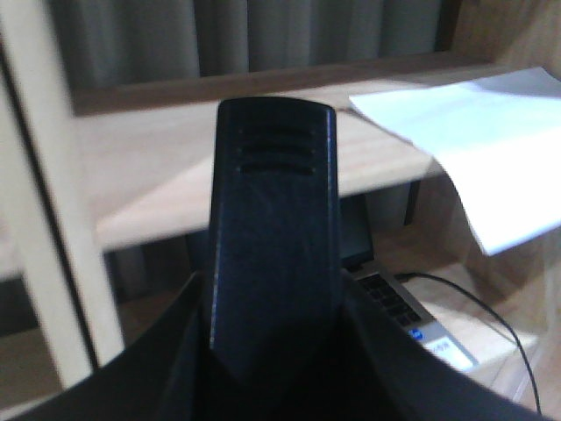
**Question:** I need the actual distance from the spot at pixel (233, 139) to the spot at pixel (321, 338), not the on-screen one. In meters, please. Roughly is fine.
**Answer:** 0.05 meters.

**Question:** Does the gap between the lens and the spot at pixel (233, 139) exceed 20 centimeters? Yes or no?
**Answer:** No.

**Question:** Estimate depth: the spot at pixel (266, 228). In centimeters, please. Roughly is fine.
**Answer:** 9 centimeters.

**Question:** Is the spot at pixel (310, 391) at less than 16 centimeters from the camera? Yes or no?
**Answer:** Yes.

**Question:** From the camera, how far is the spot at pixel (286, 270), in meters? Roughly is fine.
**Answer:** 0.09 meters.

